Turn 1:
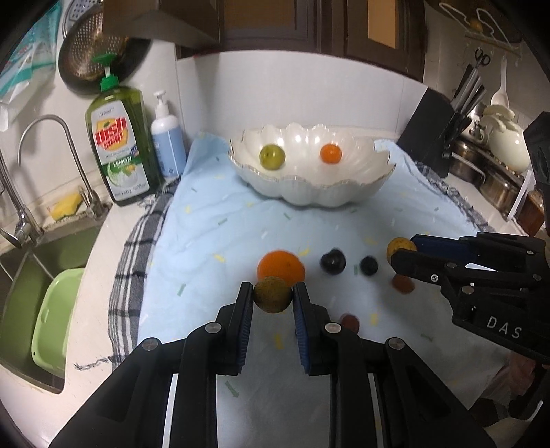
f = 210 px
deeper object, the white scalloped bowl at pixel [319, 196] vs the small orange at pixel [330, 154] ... the small orange
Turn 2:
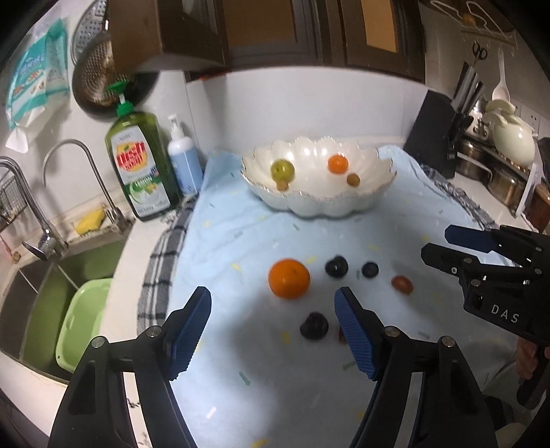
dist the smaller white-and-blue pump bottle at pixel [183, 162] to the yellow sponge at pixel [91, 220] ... 321mm
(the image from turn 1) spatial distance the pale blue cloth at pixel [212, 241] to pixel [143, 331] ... 136mm
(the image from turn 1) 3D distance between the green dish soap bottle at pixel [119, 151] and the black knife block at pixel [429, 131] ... 672mm
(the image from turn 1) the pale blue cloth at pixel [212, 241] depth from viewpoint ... 254mm
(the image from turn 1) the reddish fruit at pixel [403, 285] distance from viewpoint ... 195mm
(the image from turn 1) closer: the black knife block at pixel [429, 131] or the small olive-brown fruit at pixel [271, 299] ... the small olive-brown fruit
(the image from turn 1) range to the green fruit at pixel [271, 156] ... 361mm
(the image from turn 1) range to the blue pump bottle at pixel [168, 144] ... 328mm
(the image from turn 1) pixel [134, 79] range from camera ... 266mm
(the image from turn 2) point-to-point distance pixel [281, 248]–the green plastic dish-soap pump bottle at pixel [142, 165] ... 291mm
